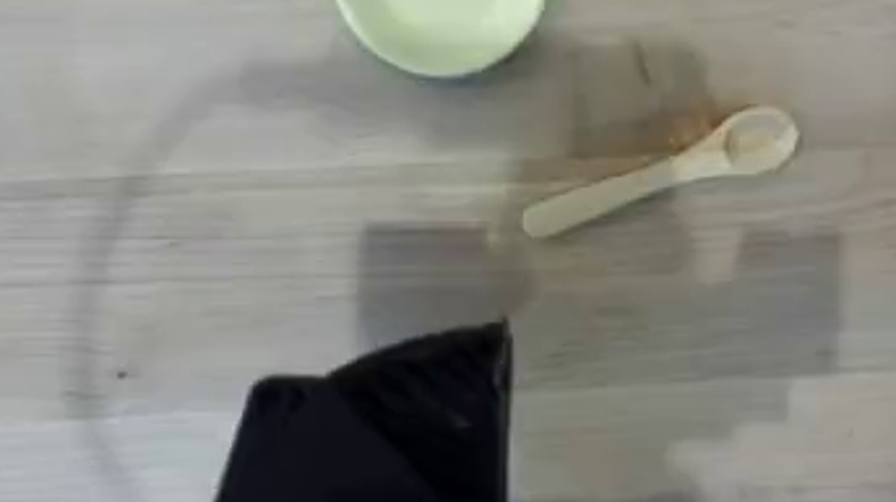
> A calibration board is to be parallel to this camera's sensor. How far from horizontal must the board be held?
around 5 degrees
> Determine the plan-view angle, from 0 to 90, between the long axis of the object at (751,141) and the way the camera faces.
around 69 degrees
